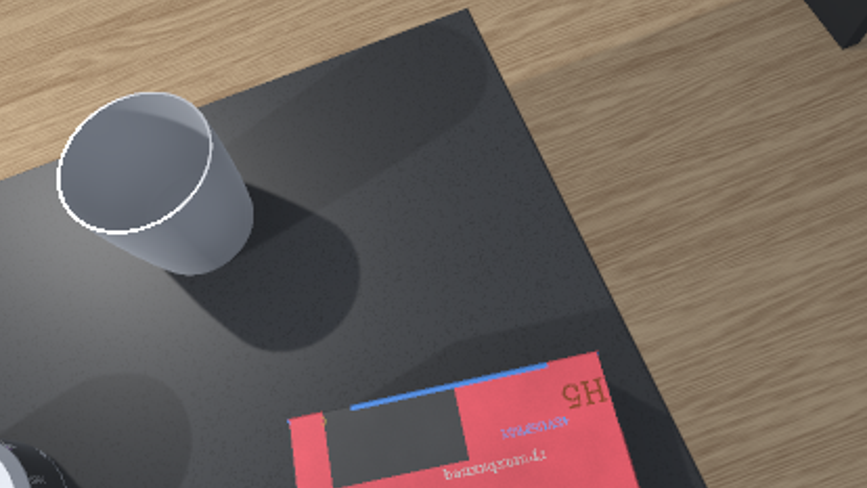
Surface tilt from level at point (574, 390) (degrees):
0
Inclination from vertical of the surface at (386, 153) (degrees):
90
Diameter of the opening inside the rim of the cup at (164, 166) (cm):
7.2
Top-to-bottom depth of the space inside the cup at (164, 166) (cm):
6.7
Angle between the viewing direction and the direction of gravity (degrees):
24
